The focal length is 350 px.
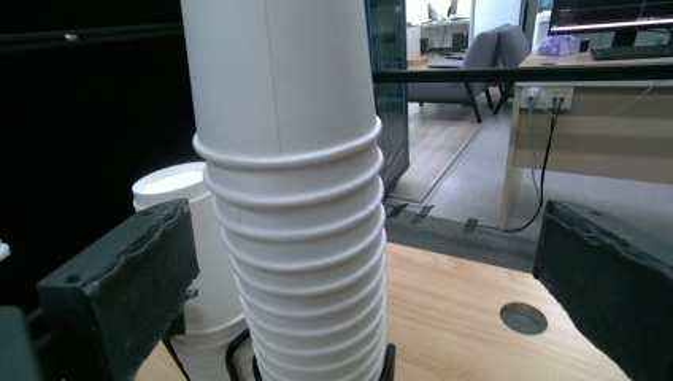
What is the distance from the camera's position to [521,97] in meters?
1.347

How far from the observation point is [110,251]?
6.4 centimetres

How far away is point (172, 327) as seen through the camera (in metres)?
0.224

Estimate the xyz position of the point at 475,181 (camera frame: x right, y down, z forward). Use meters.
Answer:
(0.853, -0.051, 2.096)

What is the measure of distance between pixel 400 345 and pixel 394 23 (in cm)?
170.3

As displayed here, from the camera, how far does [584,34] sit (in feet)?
4.723

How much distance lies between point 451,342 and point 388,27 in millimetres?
1603

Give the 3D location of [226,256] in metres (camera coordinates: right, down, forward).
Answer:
(-0.078, 0.048, 0.248)

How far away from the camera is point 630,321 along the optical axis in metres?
0.064

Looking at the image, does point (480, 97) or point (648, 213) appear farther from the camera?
point (480, 97)

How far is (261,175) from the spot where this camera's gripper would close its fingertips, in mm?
46

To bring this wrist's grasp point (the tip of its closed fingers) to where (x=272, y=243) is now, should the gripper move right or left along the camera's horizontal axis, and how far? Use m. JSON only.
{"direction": "left", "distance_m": 0.036}

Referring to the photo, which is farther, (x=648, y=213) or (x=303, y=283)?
(x=648, y=213)

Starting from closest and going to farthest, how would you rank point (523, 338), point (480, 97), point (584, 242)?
point (584, 242) < point (523, 338) < point (480, 97)

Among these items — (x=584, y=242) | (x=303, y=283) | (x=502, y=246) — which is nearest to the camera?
(x=584, y=242)

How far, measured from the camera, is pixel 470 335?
0.388 meters

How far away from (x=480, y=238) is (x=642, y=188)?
1019 millimetres

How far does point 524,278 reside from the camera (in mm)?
459

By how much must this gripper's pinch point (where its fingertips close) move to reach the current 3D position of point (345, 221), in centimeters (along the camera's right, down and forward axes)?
(-0.4, 0.7, 3.8)

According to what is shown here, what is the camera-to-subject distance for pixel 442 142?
108.89 inches

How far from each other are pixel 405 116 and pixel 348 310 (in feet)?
6.786

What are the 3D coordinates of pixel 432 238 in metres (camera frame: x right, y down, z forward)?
(0.462, 0.232, 1.639)

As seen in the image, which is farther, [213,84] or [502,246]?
[502,246]

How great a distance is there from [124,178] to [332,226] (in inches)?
46.54

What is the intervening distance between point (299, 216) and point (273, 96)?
0.161ft

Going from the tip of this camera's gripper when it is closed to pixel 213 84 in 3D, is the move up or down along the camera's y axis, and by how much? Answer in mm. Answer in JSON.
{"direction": "up", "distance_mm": 46}

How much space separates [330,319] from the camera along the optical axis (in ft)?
0.564
